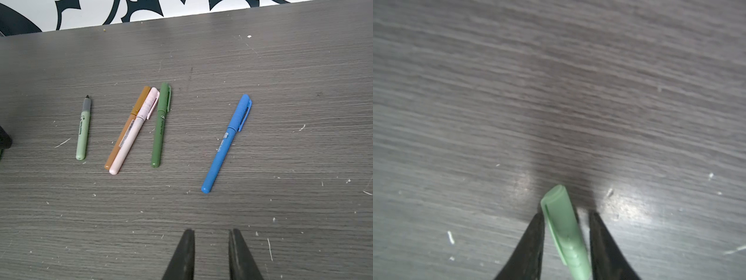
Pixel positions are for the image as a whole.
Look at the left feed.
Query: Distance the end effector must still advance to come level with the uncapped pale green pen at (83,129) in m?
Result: The remaining forward travel before the fingers are even with the uncapped pale green pen at (83,129) is 0.202 m.
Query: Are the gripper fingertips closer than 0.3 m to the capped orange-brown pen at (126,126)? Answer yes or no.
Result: Yes
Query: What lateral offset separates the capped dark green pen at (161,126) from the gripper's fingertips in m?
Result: For the fingers to line up with the capped dark green pen at (161,126), the hand should shift 0.069 m left.
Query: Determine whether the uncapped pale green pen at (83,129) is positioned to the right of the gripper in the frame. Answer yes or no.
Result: No
